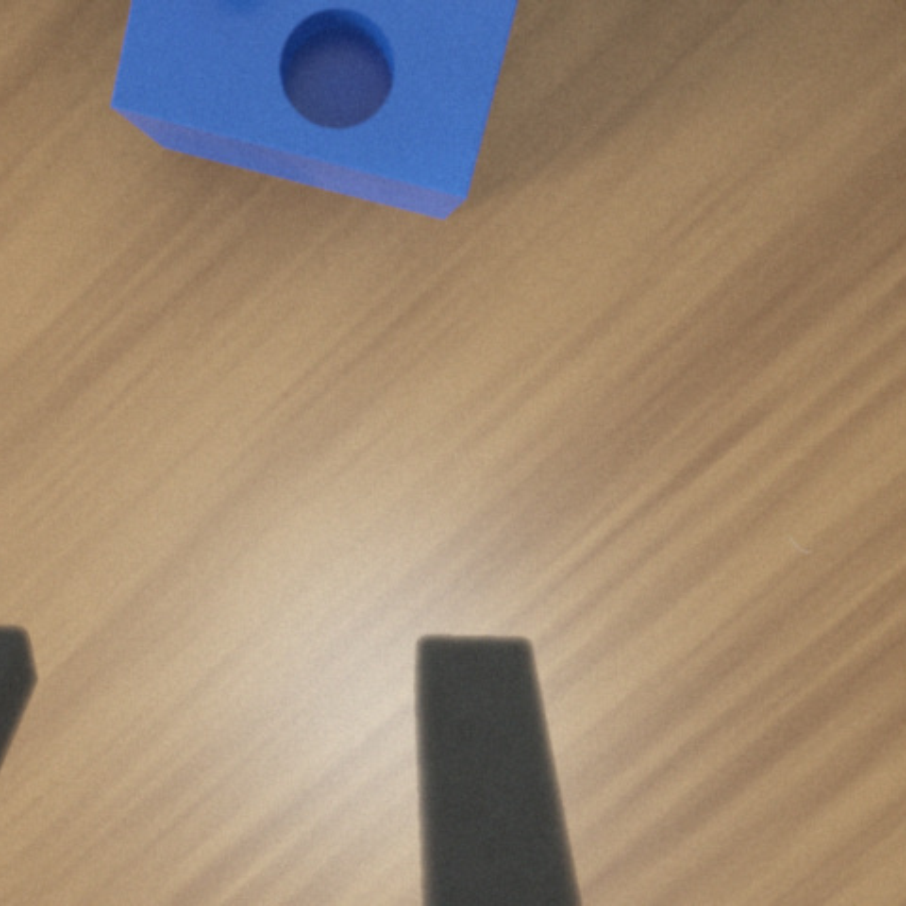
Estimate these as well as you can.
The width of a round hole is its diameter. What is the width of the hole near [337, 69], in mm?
22 mm
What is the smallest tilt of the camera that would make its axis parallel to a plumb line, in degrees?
10°
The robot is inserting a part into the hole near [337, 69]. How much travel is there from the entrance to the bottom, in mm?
14 mm
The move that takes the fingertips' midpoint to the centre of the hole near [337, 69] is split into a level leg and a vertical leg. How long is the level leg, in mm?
76 mm
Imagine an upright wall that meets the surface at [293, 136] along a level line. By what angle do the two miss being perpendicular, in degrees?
0°
